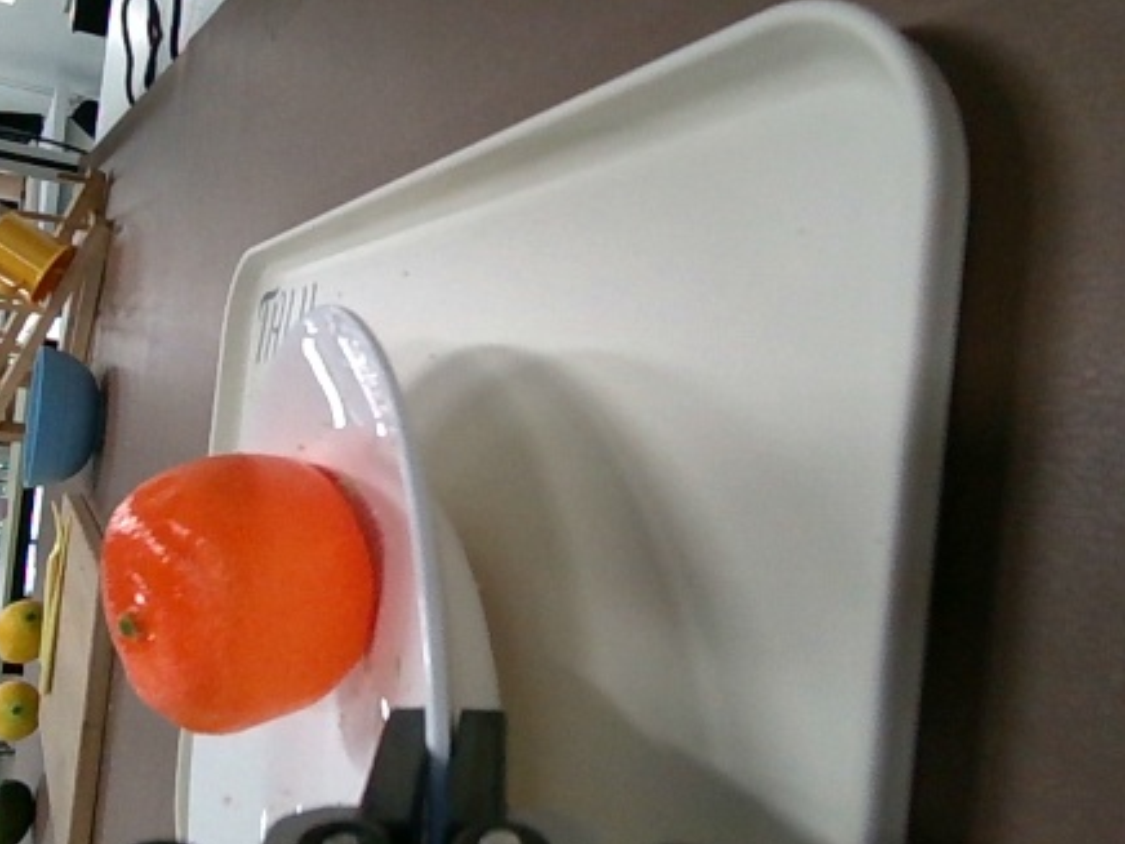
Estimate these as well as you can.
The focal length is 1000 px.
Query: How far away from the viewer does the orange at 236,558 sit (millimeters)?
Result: About 234mm from the camera.
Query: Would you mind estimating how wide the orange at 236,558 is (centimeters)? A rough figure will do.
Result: About 7cm across.
